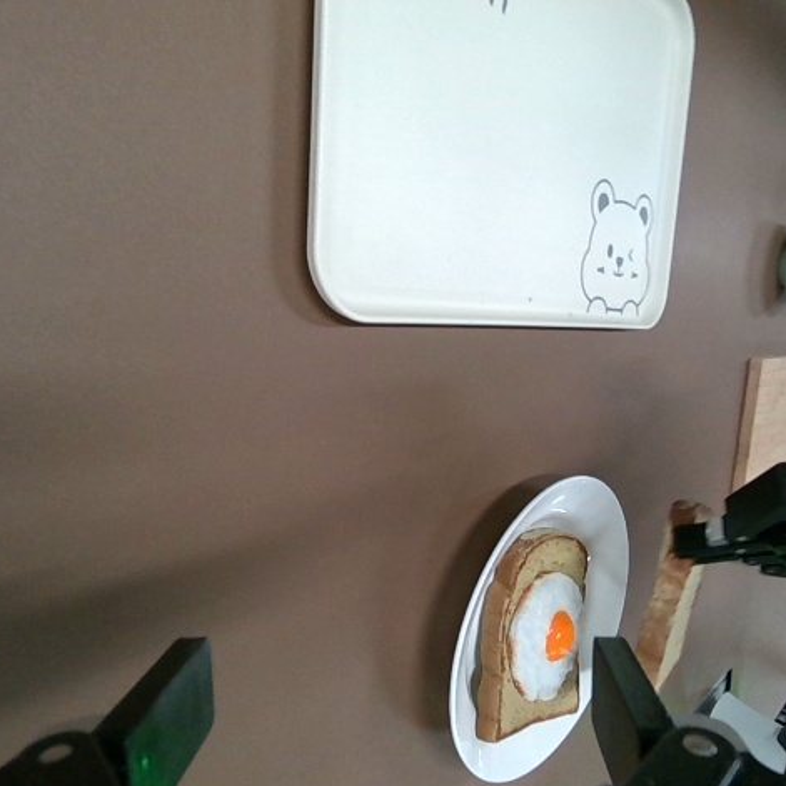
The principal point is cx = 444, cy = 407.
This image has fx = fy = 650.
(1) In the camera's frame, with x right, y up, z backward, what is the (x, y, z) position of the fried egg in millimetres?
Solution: (70, -151, -447)
